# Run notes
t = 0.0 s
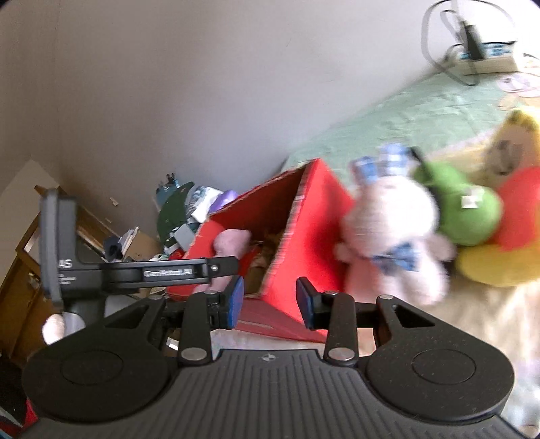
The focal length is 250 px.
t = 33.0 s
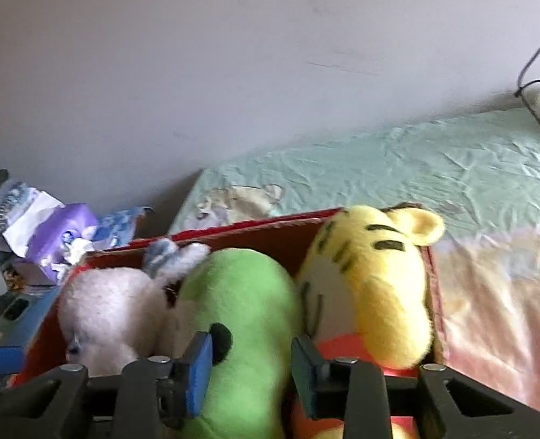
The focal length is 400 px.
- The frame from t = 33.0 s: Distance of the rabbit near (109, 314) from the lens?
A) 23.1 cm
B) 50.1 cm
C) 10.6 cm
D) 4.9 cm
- A)
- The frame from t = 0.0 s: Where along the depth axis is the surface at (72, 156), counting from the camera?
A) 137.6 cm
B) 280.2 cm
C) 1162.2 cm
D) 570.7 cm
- A)
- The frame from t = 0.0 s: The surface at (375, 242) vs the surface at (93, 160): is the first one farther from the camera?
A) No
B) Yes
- A)
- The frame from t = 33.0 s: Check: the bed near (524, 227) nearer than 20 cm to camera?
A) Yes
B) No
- B)
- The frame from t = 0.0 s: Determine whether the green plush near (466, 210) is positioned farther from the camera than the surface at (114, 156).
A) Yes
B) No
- B)
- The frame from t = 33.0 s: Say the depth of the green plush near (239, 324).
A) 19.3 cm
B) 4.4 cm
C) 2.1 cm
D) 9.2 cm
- A)
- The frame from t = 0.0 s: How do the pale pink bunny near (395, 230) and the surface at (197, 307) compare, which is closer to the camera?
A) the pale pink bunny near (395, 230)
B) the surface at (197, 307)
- B)
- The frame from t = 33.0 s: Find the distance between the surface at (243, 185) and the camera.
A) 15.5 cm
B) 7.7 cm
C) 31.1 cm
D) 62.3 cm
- D)
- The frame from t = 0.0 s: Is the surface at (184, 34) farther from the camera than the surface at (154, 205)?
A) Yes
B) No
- B)
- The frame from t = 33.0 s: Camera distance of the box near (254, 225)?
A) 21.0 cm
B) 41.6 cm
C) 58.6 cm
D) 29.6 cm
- D)
